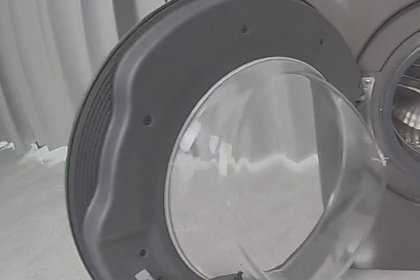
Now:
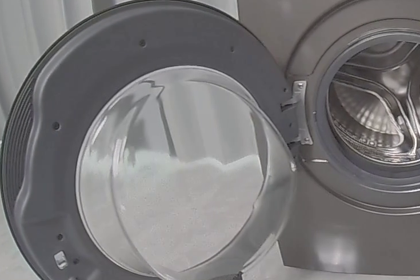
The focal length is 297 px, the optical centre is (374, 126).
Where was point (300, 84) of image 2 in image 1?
[368, 80]
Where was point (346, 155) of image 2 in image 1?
[406, 152]
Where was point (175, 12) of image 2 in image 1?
out of view
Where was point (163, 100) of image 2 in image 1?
[261, 93]
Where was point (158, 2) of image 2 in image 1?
out of view
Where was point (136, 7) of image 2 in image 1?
out of view
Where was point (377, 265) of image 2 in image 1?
out of view
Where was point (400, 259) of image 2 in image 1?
out of view
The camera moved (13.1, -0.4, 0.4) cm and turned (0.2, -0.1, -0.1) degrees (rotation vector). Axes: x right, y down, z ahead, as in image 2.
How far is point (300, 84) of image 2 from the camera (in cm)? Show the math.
In image 1: (368, 80)
Lens distortion: small
Corrected for the turn = (368, 80) rotated by (-0.2, 0.1, 0.1) degrees = (369, 81)
Parallax in x = 369 - 300 = 69 px
Pixels from centre = 369 - 374 = -5 px
Depth = (focal length × move right - pixels from centre × move ahead) / parallax = (297 × 13.1 - (-5) × 0.4) / 69 = (3890.7 - (-2)) / 69 = 3892.7 / 69 = 56.4 cm
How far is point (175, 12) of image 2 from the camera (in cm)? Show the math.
In image 1: out of view, so can't triangulate
Estimated depth ≈ 30.5 cm
